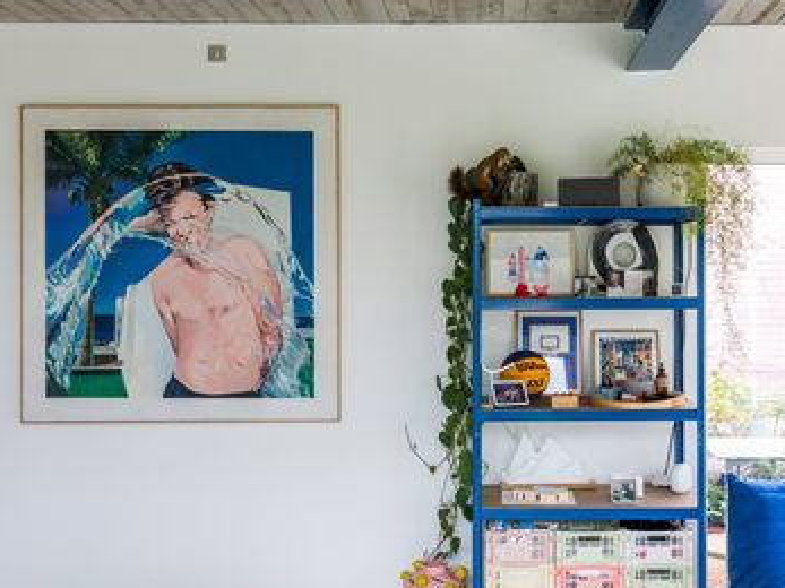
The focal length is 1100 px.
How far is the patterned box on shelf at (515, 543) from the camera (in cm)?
432.0
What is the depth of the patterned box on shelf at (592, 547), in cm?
432.4
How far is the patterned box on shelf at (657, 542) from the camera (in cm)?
432.4
